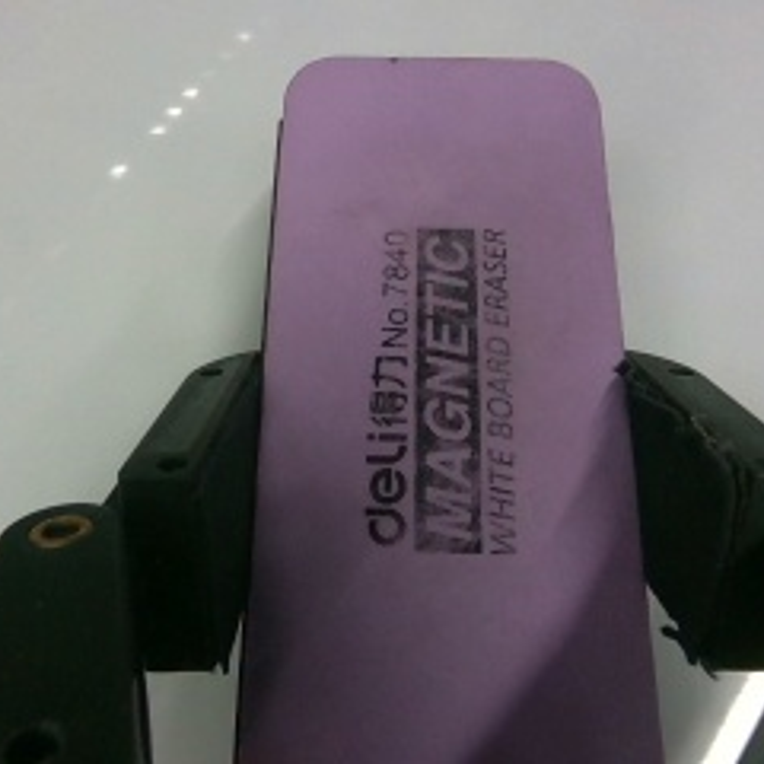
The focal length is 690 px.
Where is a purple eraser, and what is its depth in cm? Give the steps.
Location: (450, 615)
Edges: (265, 412), (622, 412)
Span in the image = 622 − 265 = 357 px
True span ≈ 4.3 cm
Depth = focal length × true span / span in the image = 690 × 4.3 / 357 = 8.3 cm
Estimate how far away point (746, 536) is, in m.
0.066
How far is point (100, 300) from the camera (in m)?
0.143
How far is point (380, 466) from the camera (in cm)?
8.2
